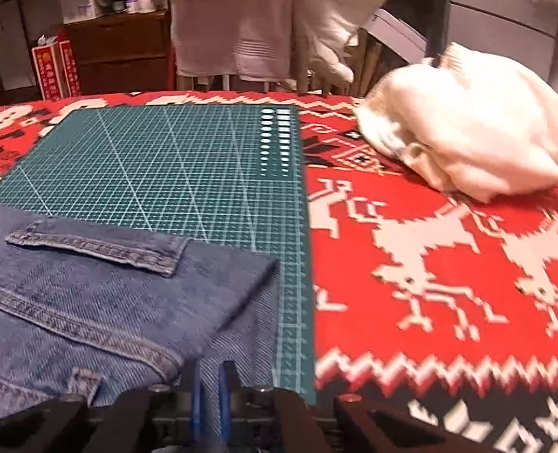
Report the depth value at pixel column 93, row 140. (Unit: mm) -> 402 mm
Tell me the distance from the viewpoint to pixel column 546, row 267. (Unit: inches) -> 10.7 in
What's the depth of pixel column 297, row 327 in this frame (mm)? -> 216 mm
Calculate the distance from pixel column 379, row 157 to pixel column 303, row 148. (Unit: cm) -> 7.8 cm
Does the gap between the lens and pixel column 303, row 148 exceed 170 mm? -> yes
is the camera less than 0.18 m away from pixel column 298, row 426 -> yes
